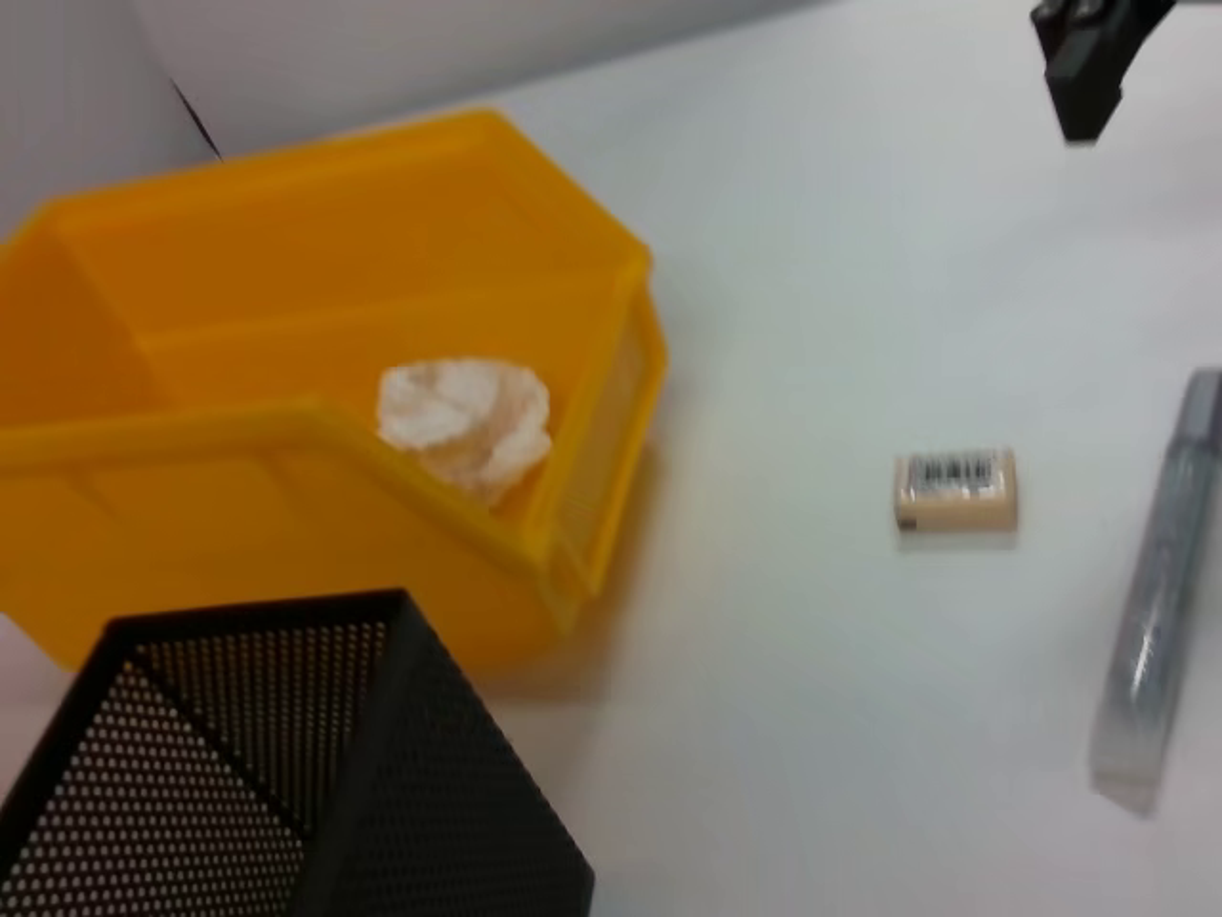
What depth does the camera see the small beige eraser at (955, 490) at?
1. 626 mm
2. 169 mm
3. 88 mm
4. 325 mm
4
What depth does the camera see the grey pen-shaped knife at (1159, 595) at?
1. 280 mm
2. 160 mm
1
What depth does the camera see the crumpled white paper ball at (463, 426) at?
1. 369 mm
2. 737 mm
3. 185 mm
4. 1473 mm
1
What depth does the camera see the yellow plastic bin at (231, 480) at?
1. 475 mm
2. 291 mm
2
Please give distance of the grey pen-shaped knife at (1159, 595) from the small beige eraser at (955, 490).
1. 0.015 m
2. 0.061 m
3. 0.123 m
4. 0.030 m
2
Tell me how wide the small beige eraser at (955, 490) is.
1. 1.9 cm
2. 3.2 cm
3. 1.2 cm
2
